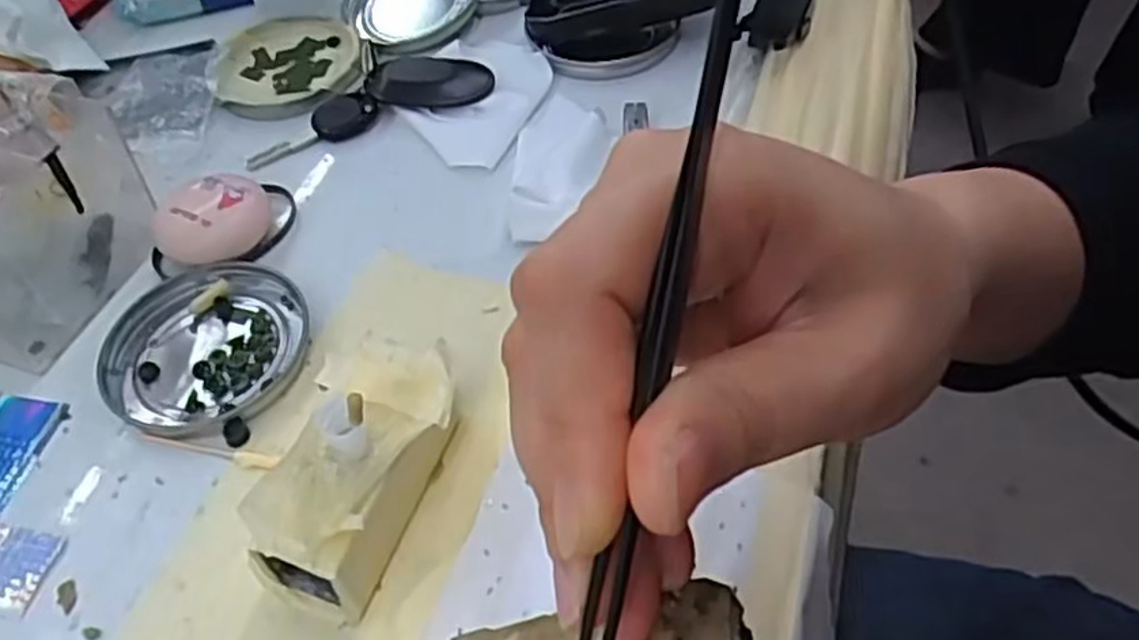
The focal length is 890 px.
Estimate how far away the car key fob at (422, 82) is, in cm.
44.5
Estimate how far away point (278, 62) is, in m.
0.466
